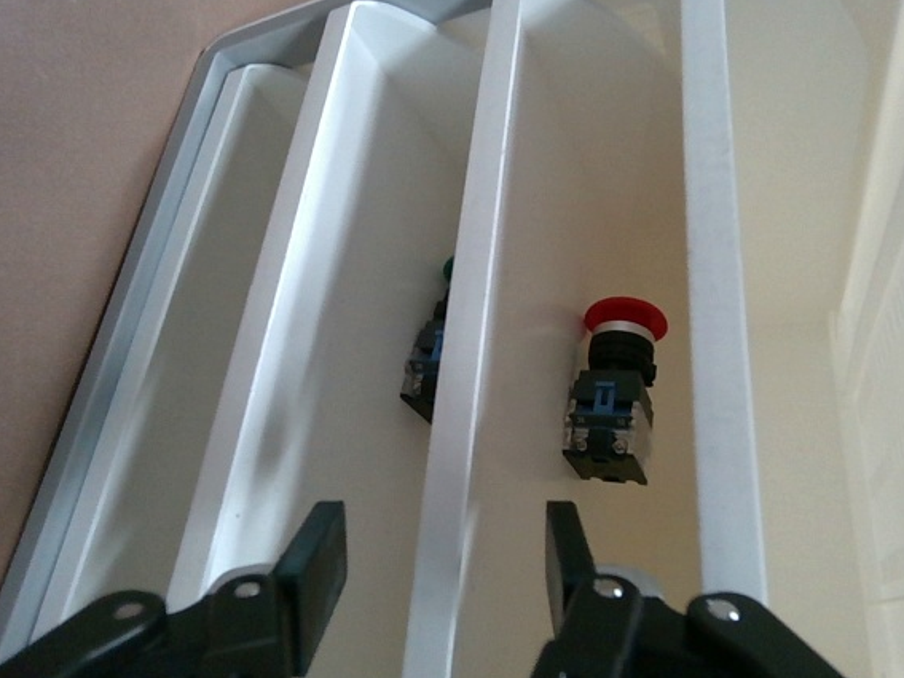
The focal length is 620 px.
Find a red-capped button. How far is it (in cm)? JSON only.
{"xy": [628, 310], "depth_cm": 28.3}
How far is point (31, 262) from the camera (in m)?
0.211
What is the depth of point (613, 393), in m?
0.258
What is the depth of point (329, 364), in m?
0.221
